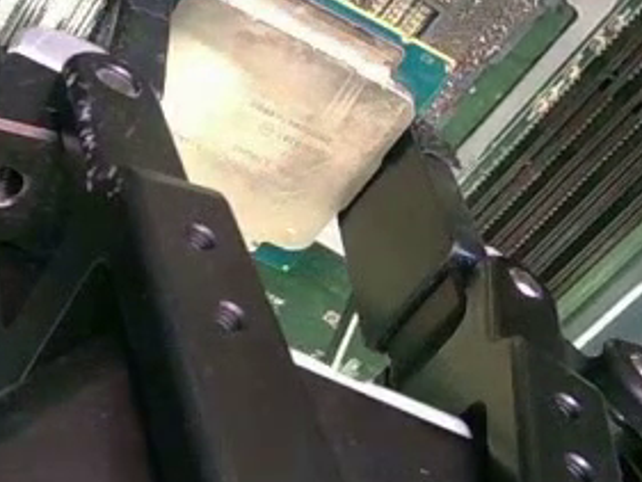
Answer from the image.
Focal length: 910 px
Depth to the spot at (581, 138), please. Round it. around 22cm
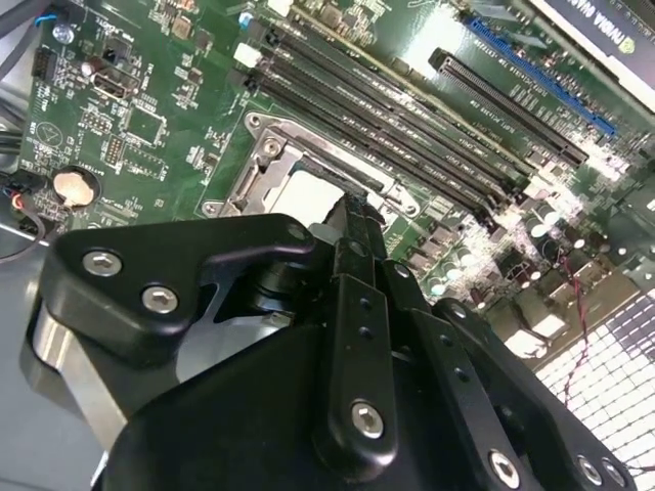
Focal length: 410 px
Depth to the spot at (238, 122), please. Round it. around 19cm
